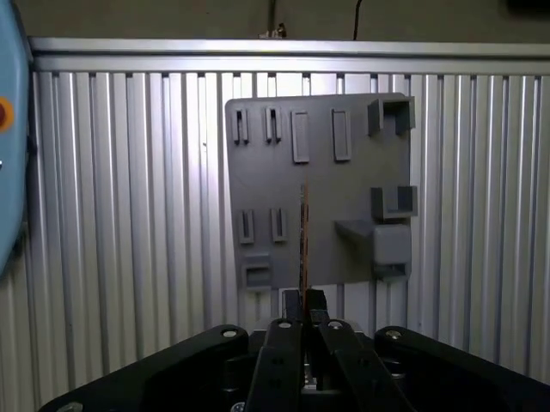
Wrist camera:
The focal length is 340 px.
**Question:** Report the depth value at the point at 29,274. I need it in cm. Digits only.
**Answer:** 38.5

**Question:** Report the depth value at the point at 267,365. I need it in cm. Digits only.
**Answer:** 8.8

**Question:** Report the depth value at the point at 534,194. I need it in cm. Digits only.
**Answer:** 40.8

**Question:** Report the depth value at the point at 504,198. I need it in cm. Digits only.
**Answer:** 40.6

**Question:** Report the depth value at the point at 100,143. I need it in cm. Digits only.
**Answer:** 37.4

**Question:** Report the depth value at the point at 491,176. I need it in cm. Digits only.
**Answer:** 40.3

